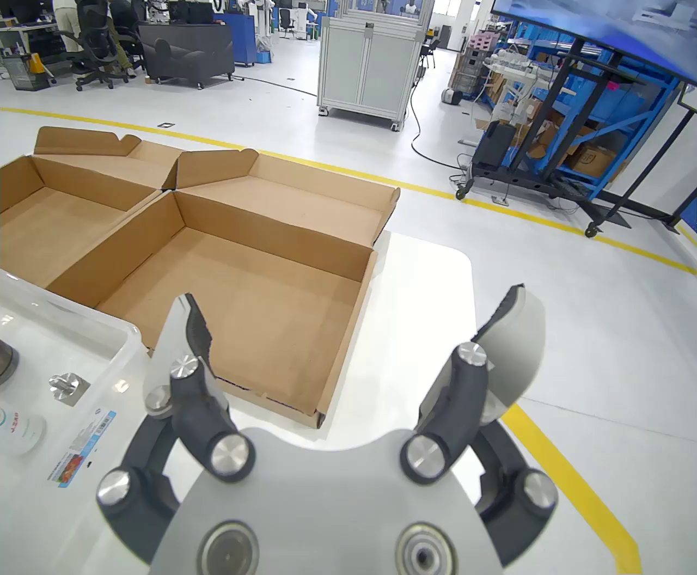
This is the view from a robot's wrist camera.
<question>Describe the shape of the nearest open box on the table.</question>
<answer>It is a shallow rectangular box with an open lid.</answer>
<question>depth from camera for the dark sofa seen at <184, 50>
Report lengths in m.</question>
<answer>2.99</answer>
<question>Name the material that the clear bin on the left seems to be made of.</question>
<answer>Transparent plastic</answer>
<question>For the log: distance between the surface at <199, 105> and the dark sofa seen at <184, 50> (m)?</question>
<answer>1.00</answer>
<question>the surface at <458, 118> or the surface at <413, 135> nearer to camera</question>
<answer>surface at <413, 135></answer>
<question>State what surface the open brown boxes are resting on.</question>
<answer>A white tabletop</answer>
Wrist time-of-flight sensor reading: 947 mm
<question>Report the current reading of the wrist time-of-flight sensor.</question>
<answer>The wrist time-of-flight sensor reads 947 mm.</answer>
